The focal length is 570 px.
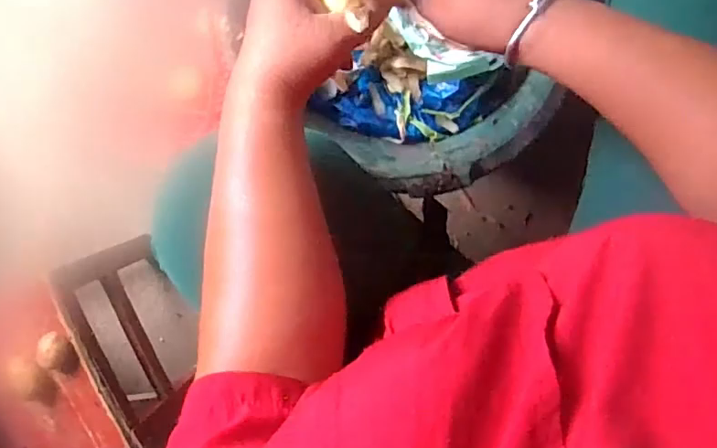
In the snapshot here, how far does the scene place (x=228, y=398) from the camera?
0.948 feet

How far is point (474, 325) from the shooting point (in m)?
0.226

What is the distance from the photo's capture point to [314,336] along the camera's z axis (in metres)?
0.327

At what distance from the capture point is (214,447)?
0.856 ft

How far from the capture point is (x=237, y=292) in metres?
0.322

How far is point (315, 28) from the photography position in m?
0.324

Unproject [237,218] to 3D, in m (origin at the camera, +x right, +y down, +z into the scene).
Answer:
(-0.071, -0.003, 0.328)

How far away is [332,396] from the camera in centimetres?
23.3

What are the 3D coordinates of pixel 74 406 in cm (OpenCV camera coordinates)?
(-39.5, 26.9, 70.2)

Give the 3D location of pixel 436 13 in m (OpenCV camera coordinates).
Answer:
(0.052, -0.130, 0.336)

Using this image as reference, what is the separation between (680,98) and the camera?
0.865 feet

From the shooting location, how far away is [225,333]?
31.5cm
